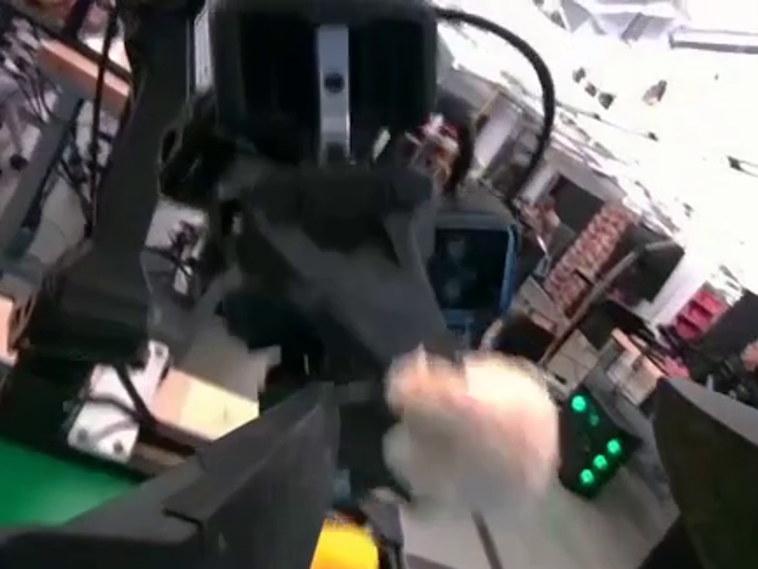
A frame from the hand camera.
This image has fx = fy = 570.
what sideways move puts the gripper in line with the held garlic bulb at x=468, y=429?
Left by 0.002 metres
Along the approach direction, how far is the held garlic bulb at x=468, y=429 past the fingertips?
0.011 metres
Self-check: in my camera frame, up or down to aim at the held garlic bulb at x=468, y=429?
Down
